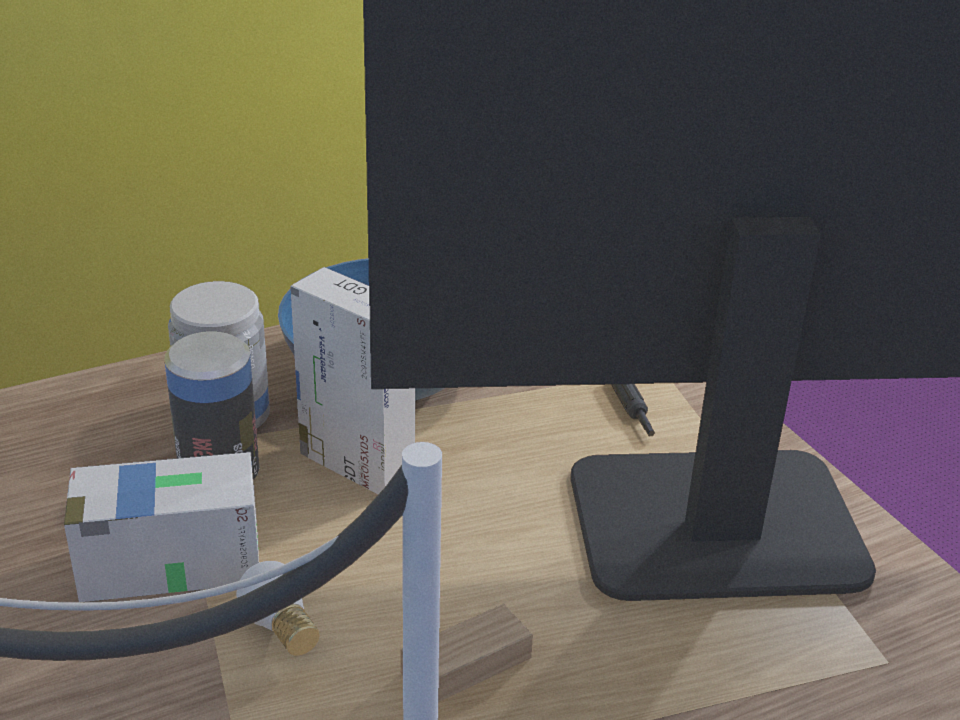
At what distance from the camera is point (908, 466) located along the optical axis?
102.95 inches

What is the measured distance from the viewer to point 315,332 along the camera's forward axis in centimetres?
101.8

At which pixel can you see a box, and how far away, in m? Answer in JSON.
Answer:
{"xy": [340, 384], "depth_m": 1.028}

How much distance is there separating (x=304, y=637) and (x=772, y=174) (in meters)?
0.448

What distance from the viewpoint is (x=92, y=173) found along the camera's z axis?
53.29 inches

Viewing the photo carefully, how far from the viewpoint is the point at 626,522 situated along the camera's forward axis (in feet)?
3.368

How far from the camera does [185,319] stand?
3.464 feet

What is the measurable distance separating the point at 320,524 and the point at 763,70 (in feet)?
1.593

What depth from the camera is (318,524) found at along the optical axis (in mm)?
1029

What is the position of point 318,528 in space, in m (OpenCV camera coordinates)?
(-0.128, 0.134, 1.025)

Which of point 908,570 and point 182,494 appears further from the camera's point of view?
point 908,570

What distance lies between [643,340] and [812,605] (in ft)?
0.788

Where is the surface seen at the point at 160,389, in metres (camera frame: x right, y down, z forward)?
(-0.291, 0.027, 1.178)

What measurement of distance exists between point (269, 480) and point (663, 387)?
1.237 feet

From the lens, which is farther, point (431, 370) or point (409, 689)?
point (431, 370)

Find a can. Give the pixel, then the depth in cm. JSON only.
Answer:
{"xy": [212, 396], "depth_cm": 99.6}

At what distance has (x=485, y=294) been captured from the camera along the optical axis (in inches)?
35.50

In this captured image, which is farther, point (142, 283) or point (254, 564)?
point (142, 283)

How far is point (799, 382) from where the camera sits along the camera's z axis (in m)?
2.857
